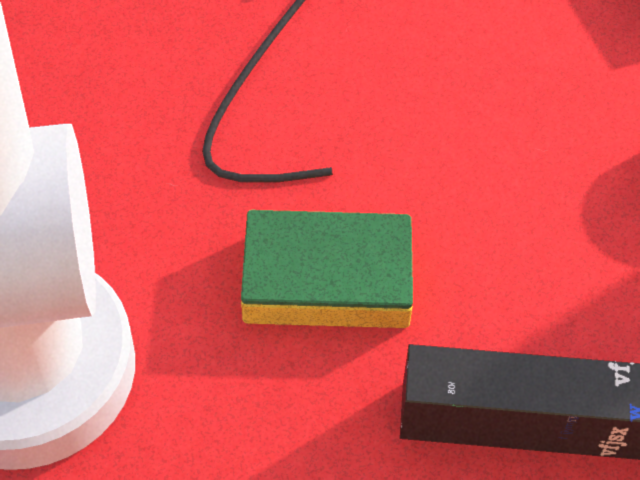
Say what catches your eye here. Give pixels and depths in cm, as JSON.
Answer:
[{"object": "sponge", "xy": [327, 269], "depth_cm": 78.0}]

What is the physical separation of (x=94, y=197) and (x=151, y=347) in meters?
0.12

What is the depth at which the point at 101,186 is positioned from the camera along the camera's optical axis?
852 millimetres

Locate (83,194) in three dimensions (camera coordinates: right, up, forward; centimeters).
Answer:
(-12.8, 2.5, 67.9)

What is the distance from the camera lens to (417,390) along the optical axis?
2.334ft

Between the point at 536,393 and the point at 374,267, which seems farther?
the point at 374,267

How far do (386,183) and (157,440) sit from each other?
0.24 m

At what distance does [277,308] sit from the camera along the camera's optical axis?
77.4cm

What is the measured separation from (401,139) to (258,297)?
0.18 meters

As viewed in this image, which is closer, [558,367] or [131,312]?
[558,367]

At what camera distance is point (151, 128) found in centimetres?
88.1

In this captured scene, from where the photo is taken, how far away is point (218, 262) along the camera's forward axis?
81.8cm

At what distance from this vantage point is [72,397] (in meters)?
0.72

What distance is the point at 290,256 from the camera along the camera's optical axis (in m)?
0.79

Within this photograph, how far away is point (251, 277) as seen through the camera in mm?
776

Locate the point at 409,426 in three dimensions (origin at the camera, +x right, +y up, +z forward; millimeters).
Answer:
(52, -109, 733)

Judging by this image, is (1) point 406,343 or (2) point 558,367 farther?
(1) point 406,343

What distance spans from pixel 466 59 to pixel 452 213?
14.1 cm
